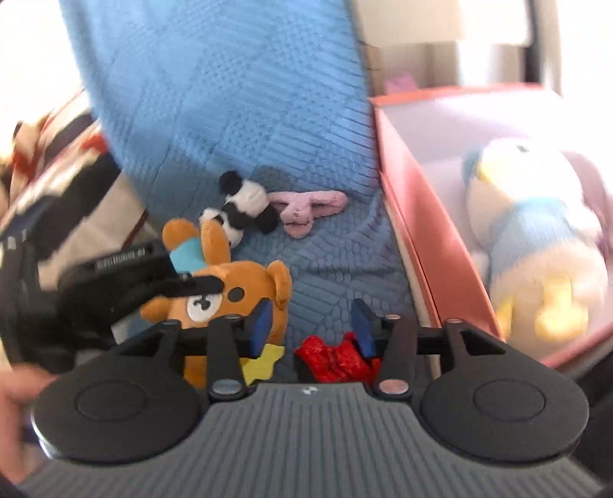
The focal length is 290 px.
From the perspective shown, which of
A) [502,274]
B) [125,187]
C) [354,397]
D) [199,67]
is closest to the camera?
[354,397]

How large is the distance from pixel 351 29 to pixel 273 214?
0.762ft

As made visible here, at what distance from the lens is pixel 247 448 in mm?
40

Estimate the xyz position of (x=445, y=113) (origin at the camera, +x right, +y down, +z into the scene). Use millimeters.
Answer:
(170, -173, 312)

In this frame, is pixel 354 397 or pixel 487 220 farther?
pixel 487 220

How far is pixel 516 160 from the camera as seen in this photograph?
198 mm

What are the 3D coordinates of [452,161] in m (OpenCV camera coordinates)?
(0.201, -0.125, 0.367)

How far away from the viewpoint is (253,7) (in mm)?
203

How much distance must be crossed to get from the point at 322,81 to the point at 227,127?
0.400 feet

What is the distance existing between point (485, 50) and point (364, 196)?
0.304 m

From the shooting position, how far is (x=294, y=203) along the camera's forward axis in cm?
33.3

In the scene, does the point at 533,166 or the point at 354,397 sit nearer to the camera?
the point at 354,397

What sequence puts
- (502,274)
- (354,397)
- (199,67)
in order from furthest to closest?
(199,67)
(502,274)
(354,397)

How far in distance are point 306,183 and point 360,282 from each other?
5.41 inches

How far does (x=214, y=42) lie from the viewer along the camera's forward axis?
0.746 ft

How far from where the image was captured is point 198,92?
26.9 cm

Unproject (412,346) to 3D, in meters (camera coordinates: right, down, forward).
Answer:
(0.029, 0.029, 0.077)

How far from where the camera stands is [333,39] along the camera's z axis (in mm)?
222

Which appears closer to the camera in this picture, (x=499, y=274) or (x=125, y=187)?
(x=499, y=274)

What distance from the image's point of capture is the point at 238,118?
0.958 ft

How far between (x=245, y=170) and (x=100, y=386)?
0.318 meters

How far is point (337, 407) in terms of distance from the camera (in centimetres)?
5.2

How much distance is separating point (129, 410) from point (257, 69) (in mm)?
302
